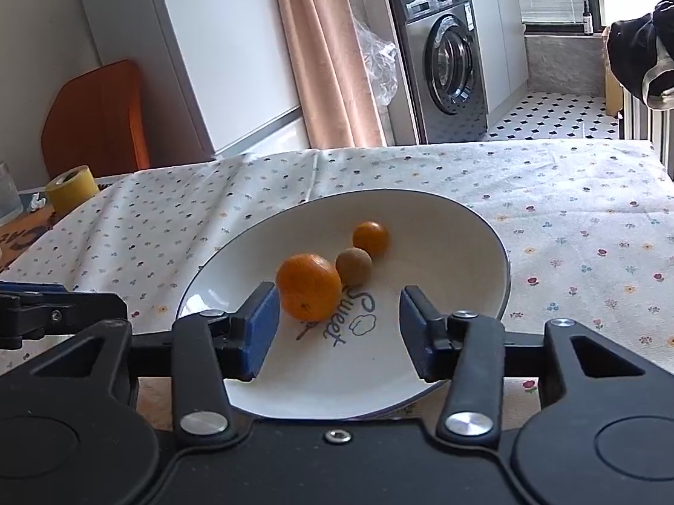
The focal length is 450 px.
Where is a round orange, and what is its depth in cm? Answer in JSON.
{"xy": [309, 281], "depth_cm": 27.3}
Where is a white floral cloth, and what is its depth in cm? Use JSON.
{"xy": [604, 245], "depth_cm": 27.7}
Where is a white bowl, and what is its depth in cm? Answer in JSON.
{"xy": [346, 366], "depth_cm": 24.8}
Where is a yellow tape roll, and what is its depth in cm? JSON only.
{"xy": [70, 188], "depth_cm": 58.1}
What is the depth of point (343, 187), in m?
0.462
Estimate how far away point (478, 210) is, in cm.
36.3
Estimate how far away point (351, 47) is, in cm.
133.2
